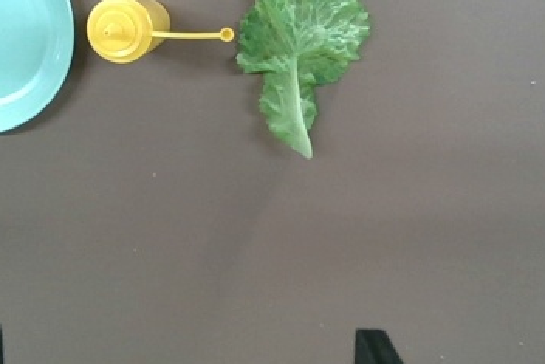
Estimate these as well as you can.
- sideways alignment to the lettuce seen at (301, 45) (inches): right 3.4
- axial distance tip to the lettuce seen at (301, 45) (inches): 15.7
